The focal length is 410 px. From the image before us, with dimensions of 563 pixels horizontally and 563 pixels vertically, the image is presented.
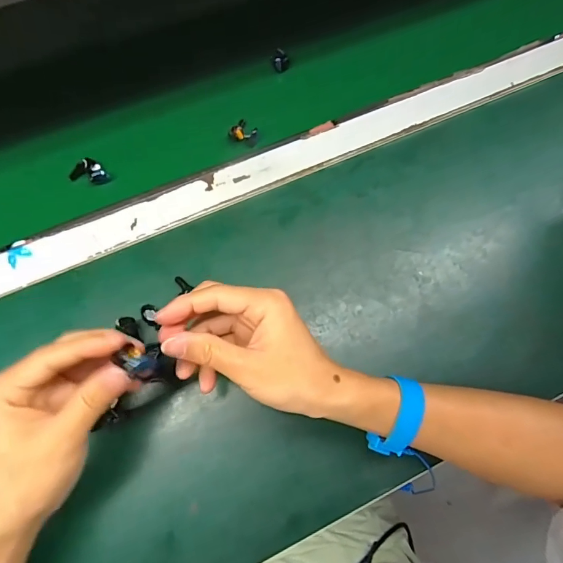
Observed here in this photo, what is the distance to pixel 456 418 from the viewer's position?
0.992 ft

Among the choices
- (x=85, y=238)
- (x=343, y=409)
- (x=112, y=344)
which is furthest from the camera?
(x=85, y=238)

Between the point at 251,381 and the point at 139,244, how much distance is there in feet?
0.644

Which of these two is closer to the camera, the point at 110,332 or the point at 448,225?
the point at 110,332

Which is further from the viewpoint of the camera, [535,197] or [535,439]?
[535,197]

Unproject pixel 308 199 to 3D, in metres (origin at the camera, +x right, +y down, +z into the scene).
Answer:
(0.027, -0.082, 0.406)

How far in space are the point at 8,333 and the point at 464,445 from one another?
0.390m

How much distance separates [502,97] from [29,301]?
52.7 cm

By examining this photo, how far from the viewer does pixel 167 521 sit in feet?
1.073

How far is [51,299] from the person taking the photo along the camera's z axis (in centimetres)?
37.0

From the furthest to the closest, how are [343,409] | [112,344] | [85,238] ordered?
[85,238]
[343,409]
[112,344]

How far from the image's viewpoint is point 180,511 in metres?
0.329

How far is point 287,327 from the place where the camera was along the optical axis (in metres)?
0.278

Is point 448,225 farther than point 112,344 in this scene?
Yes

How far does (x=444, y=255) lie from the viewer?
1.318 ft

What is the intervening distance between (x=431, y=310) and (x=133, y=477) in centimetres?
30.8

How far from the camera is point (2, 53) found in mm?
1075

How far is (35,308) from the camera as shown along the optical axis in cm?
36.8

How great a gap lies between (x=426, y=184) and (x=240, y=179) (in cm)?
19.6

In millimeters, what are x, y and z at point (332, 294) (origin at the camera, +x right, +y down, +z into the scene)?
(48, 12, 383)

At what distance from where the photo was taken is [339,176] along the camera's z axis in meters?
0.418

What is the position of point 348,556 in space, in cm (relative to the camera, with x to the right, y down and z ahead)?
(7.7, 31.7, 46.9)

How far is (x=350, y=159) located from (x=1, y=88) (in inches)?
45.55
